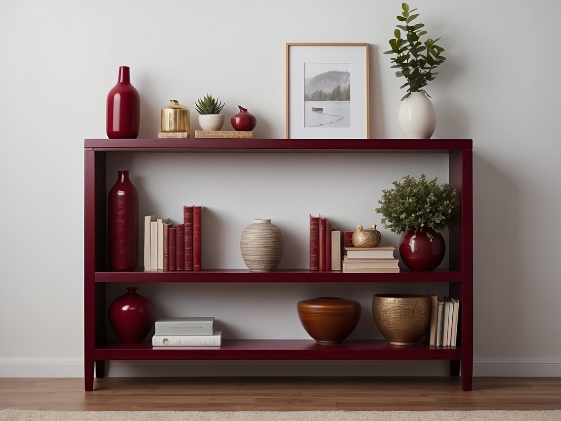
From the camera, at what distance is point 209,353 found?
2688 mm

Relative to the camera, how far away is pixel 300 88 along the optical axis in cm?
294

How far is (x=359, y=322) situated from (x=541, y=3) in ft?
6.40

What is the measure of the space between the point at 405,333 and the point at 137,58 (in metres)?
1.98

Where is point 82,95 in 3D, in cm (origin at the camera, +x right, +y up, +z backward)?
(-105, 61, -296)

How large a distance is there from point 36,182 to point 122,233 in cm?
61

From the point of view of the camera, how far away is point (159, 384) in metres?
2.83

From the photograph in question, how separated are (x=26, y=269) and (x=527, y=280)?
268 cm

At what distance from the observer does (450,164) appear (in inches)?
115

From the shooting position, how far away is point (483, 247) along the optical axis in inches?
118

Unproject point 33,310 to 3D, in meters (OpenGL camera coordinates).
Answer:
(-1.32, -0.54, -2.97)

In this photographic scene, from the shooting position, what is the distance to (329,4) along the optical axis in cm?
297

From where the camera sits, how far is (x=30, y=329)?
297cm

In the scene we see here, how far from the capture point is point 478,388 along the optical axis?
2758 mm

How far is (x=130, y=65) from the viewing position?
2.96m

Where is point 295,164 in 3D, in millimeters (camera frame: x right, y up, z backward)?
(81, 244, -2985)

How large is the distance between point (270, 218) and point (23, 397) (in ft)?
4.83

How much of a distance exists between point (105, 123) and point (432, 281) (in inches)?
73.6
